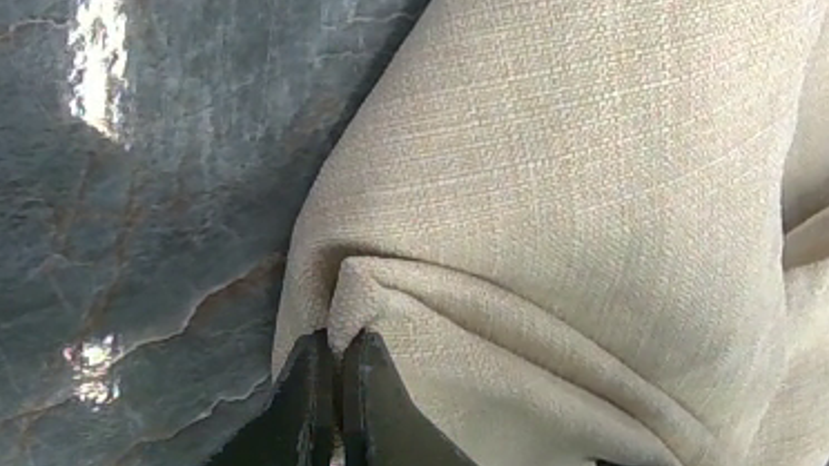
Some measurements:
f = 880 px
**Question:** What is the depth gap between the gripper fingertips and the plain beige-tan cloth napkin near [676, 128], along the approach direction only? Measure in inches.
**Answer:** roughly 1.4 inches

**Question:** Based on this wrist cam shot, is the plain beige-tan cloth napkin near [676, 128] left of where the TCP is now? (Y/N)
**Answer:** N

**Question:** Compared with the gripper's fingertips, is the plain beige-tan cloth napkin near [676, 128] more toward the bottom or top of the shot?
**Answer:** top

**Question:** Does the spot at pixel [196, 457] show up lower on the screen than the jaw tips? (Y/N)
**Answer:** Y

